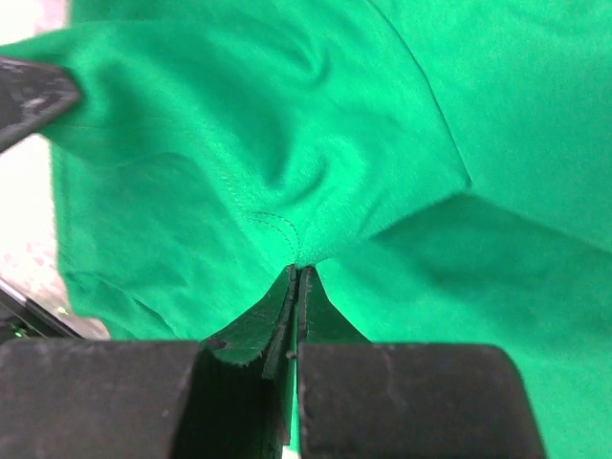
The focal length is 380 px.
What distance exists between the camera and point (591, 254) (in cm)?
14.5

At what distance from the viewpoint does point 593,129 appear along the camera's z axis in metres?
0.129

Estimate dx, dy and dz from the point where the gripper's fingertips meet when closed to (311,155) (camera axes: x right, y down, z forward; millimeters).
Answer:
(4, -51, 18)

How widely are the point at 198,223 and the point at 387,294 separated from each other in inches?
4.62

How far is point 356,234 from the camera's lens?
163 millimetres

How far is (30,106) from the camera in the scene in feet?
0.420

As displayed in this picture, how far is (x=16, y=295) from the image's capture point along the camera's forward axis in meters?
0.351

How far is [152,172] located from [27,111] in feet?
0.314

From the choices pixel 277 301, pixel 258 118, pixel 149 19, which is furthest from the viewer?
pixel 149 19

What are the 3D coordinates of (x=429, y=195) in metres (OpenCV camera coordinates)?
(0.048, -0.013, 0.156)

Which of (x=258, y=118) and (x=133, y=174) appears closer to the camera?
(x=258, y=118)

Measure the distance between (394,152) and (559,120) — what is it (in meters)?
0.060

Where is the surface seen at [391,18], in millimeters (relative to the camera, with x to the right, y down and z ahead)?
(30, -81, 144)

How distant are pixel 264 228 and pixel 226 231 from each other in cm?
4.2

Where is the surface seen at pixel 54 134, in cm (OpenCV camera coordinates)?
(-10.2, -3.7, 14.7)

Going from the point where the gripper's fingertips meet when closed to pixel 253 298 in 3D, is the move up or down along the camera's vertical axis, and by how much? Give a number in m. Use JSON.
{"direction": "down", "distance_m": 0.025}

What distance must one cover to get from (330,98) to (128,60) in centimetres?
8.2

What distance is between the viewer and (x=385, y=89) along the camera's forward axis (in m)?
0.155

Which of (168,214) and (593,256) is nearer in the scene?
(593,256)

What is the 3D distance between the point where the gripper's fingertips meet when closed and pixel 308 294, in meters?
0.041

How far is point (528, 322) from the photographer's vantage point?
0.540ft

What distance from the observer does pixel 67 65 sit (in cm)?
13.6

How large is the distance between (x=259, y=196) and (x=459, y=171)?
87 millimetres

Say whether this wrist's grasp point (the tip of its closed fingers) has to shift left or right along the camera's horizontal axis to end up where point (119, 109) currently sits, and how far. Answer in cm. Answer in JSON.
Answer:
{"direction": "left", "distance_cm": 7.3}

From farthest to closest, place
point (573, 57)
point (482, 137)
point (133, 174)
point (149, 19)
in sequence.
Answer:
point (133, 174) → point (149, 19) → point (482, 137) → point (573, 57)

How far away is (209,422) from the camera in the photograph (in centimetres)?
3.8

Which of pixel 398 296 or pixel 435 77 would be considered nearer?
pixel 435 77
